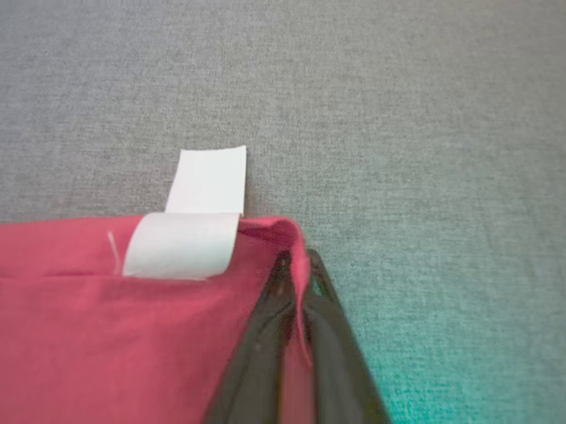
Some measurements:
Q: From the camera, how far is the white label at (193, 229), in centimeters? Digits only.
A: 8.8
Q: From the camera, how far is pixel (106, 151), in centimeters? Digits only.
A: 11.6
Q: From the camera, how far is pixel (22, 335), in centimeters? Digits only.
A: 8.0
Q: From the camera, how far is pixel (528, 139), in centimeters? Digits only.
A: 11.9
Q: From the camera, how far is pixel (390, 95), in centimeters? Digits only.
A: 12.8
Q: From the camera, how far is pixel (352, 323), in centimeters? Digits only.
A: 9.1
